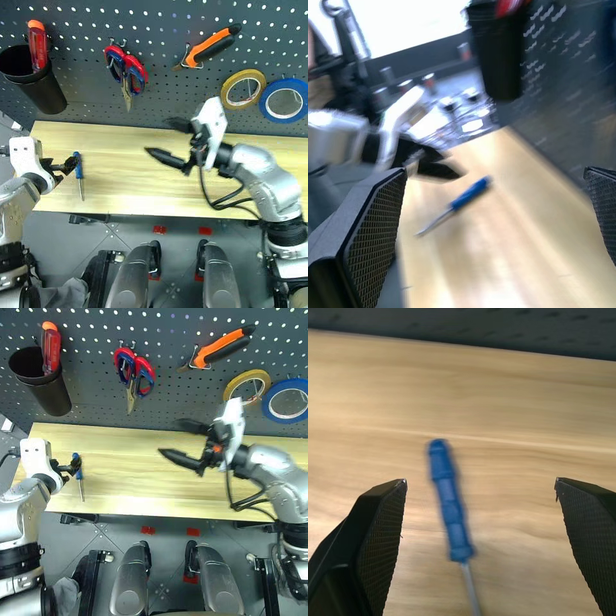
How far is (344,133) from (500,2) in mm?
219

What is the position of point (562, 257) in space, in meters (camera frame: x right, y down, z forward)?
(0.123, 0.127, 0.322)

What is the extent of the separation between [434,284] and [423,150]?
0.174 m

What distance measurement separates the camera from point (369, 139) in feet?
1.049

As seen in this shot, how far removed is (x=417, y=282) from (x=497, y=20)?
13.11 inches

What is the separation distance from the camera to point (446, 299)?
12.65 inches

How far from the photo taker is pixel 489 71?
1.054ft

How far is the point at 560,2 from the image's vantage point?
278mm

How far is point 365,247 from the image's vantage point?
0.221 feet

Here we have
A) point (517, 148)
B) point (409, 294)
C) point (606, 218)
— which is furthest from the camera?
point (517, 148)

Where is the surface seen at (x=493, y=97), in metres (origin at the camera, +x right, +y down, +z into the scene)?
(0.042, -0.074, 0.345)

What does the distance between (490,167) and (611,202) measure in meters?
0.421

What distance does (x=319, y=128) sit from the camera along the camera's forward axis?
290mm

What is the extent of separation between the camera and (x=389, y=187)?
0.282 feet

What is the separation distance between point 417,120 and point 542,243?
0.226 m

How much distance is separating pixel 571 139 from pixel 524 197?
11.8 centimetres

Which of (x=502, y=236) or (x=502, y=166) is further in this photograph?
(x=502, y=166)

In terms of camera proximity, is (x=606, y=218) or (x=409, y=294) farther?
(x=409, y=294)

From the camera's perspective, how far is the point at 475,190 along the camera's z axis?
17.74 inches

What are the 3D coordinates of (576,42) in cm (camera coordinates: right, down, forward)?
(12.2, -12.0, 27.6)

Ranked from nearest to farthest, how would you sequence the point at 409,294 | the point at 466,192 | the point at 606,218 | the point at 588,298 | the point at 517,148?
the point at 606,218 < the point at 588,298 < the point at 409,294 < the point at 466,192 < the point at 517,148

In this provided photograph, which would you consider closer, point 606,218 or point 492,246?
point 606,218

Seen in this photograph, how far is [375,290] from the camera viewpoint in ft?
0.238
